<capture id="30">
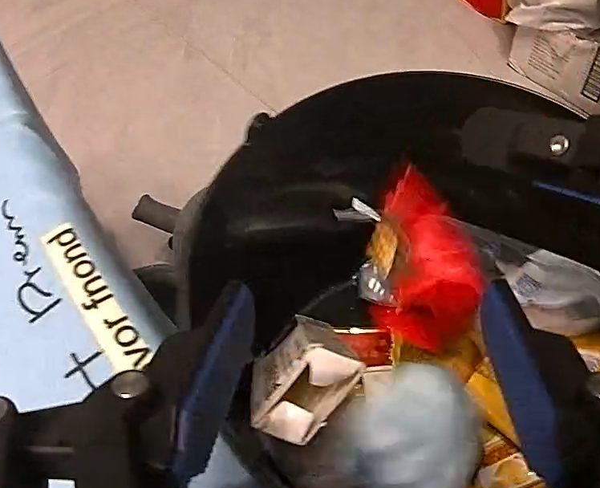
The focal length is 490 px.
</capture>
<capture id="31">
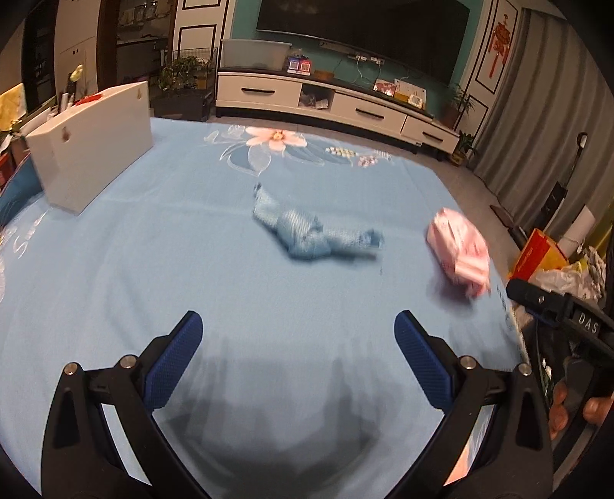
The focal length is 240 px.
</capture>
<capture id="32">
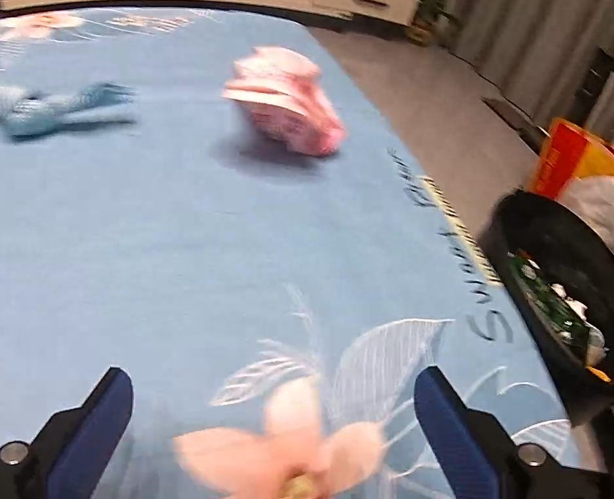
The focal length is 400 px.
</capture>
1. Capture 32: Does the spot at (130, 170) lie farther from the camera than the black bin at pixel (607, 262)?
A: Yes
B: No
B
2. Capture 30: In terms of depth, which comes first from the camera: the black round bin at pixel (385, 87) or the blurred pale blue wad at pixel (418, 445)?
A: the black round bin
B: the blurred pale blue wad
B
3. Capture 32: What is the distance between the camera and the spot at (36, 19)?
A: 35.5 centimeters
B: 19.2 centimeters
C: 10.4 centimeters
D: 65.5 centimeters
A
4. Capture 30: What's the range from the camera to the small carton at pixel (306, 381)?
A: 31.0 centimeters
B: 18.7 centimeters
B
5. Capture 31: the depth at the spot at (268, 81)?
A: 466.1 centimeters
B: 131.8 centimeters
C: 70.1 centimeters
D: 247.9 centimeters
B
